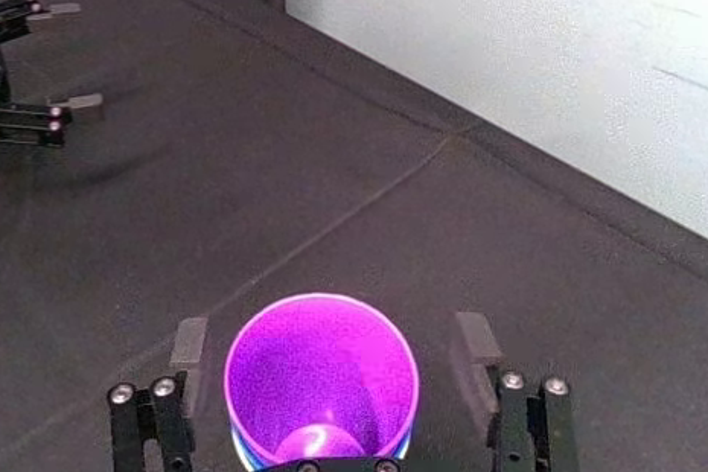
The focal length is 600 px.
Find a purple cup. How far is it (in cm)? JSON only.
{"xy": [320, 375], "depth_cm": 23.8}
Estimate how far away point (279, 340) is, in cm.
22.6
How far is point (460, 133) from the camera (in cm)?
46.5
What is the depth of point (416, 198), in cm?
41.1
